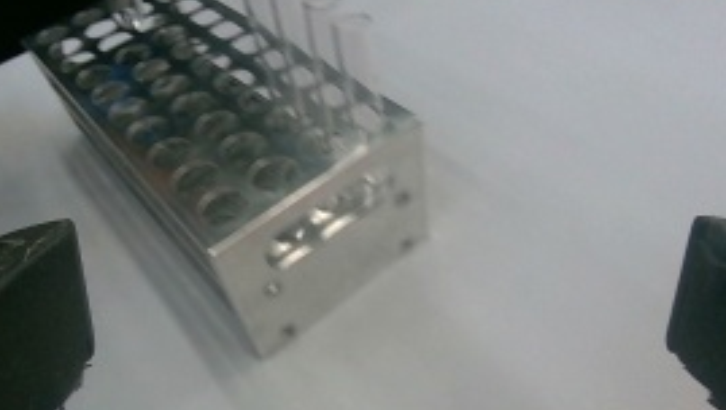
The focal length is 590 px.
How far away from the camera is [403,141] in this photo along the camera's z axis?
0.242 metres

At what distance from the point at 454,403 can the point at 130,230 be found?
20.3 cm

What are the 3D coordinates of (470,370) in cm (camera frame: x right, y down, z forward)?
(4.4, 6.8, 23.9)

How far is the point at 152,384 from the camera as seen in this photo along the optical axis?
0.832ft

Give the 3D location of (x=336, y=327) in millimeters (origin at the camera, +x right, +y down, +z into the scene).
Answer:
(-12, 56, 262)

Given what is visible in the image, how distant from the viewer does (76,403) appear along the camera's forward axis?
0.827 ft

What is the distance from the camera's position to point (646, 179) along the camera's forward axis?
298 mm

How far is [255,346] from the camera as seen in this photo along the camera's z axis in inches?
9.77

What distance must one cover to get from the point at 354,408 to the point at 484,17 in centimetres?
30.1

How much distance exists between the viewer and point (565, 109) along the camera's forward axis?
0.345m

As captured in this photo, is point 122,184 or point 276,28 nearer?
point 276,28

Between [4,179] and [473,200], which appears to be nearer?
[473,200]

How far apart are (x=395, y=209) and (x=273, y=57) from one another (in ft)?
0.306

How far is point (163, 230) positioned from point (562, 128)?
0.750 ft

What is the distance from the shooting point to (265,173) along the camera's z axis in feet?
0.760

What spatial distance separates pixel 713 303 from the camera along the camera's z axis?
7.8 centimetres

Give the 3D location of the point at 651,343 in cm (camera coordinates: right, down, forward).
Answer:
(11.5, 5.6, 23.6)

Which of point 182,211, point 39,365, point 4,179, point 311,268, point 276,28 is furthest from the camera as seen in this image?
point 4,179

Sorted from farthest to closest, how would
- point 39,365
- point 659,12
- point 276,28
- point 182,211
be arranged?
1. point 659,12
2. point 276,28
3. point 182,211
4. point 39,365

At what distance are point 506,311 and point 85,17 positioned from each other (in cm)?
29.9

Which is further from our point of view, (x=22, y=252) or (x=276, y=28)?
(x=276, y=28)

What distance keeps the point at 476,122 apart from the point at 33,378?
12.05 inches

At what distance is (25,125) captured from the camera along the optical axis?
0.417 m
